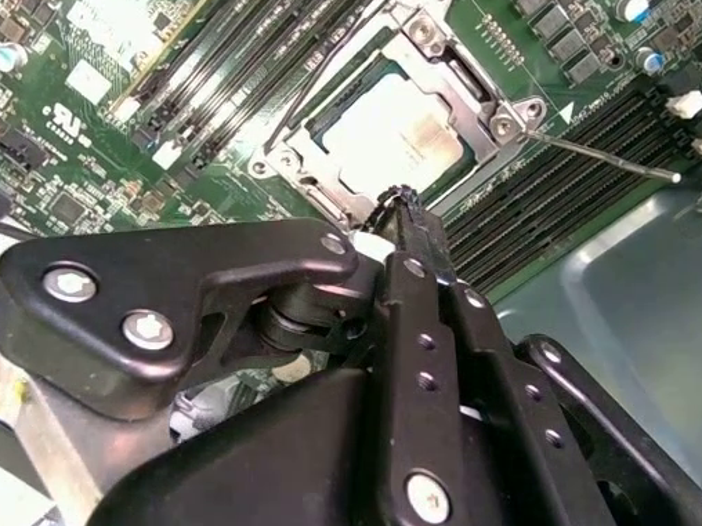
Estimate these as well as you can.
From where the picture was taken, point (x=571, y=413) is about 109mm away.
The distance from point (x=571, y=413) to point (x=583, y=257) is 143mm.
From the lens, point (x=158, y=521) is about 56mm away.
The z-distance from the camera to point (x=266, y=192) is 230mm.
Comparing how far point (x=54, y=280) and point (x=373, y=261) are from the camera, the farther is point (x=373, y=261).
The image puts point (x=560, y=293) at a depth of 230mm.
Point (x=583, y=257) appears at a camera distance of 235mm.
